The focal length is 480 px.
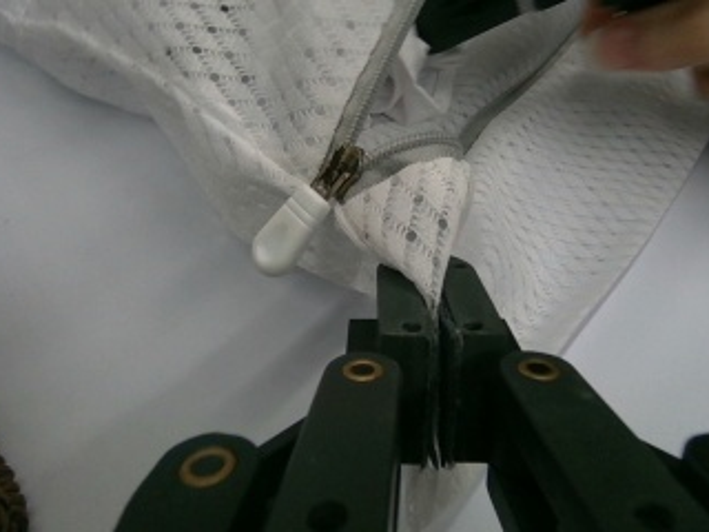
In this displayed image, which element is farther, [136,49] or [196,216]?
[196,216]

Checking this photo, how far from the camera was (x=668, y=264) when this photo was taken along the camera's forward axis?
0.158 meters

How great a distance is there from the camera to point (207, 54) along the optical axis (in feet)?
0.369

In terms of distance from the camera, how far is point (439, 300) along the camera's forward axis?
8.5 cm

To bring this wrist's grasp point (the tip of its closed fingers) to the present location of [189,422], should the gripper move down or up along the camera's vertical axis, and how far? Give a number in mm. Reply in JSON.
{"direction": "down", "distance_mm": 30}

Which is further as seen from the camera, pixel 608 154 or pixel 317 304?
pixel 608 154

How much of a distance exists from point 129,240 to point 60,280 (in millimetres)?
20

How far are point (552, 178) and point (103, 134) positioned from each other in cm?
15.5

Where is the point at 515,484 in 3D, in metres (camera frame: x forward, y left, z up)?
(0.066, -0.023, -0.031)

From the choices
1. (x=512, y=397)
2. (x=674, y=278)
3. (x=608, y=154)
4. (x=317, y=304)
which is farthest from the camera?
(x=608, y=154)

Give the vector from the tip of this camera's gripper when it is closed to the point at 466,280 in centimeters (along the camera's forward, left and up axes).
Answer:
(-2.5, -0.7, 0.5)

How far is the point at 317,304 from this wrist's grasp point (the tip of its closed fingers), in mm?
32

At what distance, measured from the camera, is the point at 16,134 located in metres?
0.157

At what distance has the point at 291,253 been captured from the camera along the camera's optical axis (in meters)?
0.101

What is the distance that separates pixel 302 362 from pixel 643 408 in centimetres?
9.5

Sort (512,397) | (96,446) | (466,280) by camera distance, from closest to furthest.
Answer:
1. (512,397)
2. (466,280)
3. (96,446)

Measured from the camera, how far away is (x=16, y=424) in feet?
0.367

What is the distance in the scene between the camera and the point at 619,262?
0.156m

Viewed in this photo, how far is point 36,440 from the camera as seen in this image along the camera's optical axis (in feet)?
0.362

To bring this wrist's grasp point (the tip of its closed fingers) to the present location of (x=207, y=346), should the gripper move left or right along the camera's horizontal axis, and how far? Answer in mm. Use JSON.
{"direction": "left", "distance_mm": 52}

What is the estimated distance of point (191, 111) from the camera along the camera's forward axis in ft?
0.365

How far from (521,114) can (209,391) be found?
0.146 meters

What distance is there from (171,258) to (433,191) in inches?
3.24

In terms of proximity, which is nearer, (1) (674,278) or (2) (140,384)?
(2) (140,384)

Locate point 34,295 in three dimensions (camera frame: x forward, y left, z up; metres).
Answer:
(0.129, 0.084, -0.008)

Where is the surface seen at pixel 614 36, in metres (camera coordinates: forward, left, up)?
(0.144, -0.080, 0.070)

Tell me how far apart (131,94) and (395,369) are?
13.6 centimetres
